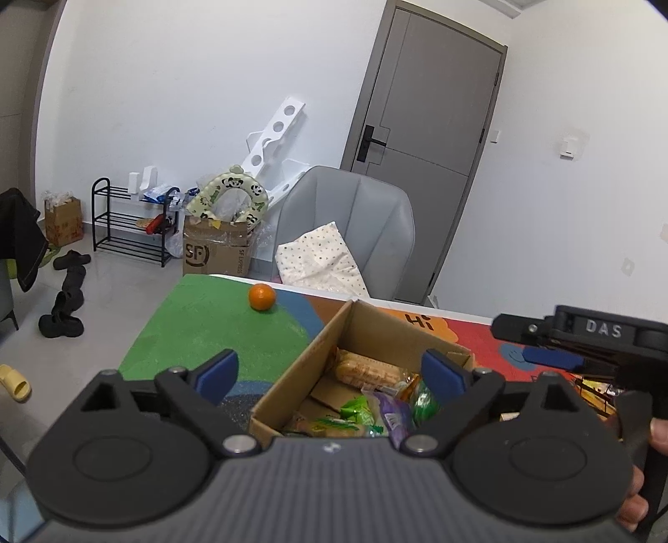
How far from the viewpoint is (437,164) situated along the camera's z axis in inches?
73.54

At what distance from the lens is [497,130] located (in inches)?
64.28

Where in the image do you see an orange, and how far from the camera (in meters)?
(262,297), 0.469 meters

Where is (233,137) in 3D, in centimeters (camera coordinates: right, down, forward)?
(-61.1, -88.2, 172.8)

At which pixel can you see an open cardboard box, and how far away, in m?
(368, 324), 0.361 m

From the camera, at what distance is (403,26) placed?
1437 mm

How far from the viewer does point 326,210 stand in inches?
43.06

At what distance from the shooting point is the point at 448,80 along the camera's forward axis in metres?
1.61

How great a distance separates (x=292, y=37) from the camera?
146.4 cm

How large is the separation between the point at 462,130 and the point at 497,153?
293 millimetres

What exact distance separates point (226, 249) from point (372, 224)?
96.6 cm

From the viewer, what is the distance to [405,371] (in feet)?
1.15

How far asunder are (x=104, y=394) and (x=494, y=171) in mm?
2022

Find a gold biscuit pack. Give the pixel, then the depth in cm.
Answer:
[363,370], 33.9 cm

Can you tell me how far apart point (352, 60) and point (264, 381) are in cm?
189.9

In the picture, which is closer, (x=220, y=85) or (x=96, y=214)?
(x=220, y=85)

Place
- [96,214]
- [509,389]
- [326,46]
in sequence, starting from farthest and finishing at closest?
1. [96,214]
2. [326,46]
3. [509,389]

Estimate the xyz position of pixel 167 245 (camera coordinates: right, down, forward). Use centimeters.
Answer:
(-110.7, -22.7, 188.1)

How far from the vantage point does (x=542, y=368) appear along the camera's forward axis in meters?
0.51

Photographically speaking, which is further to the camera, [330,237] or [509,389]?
[330,237]

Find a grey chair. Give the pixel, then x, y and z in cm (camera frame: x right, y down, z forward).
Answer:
[351, 222], at (7.1, -21.0, 112.3)
